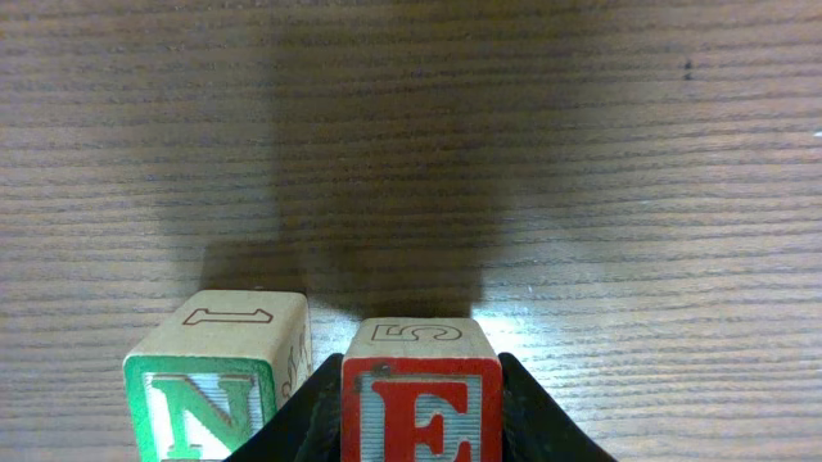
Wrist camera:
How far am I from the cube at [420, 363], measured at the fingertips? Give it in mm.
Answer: About 21 millimeters
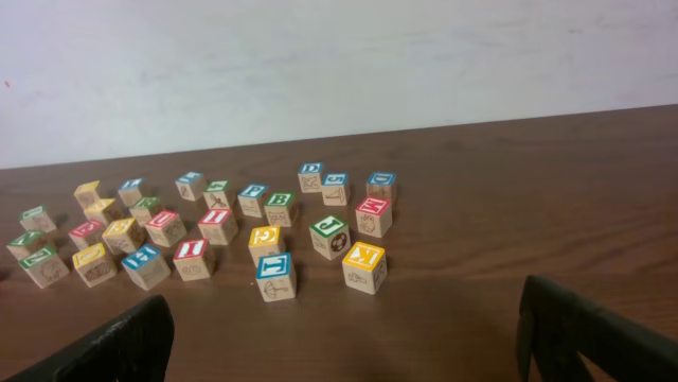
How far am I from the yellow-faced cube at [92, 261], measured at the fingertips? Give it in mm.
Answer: About 372 millimeters
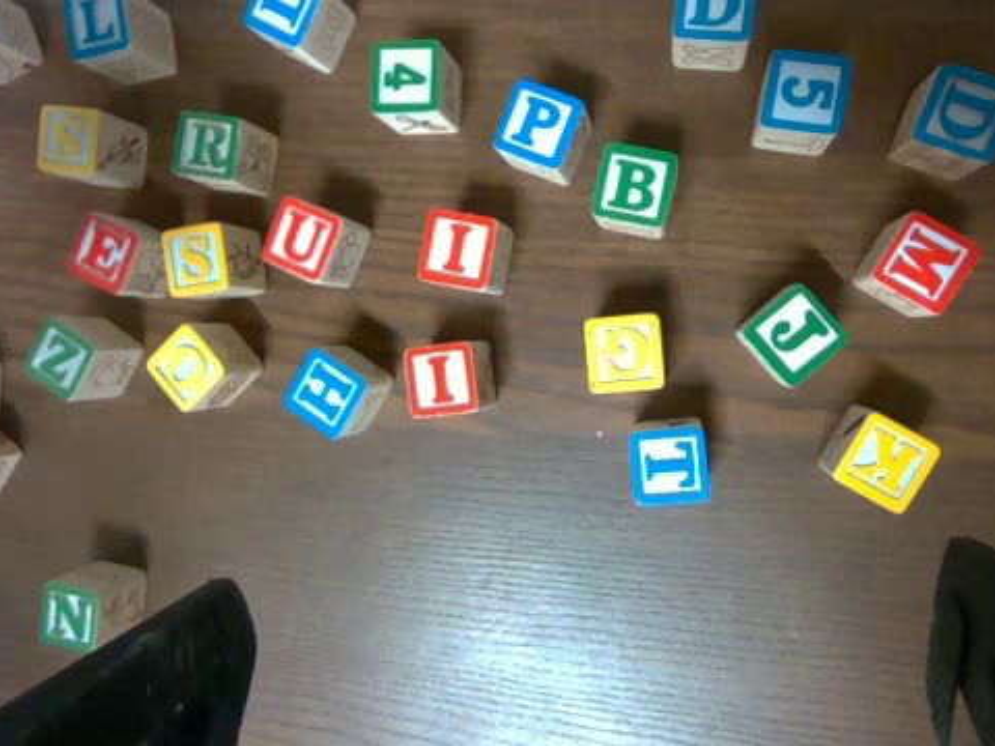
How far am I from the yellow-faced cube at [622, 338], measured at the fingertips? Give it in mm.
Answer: About 182 millimeters
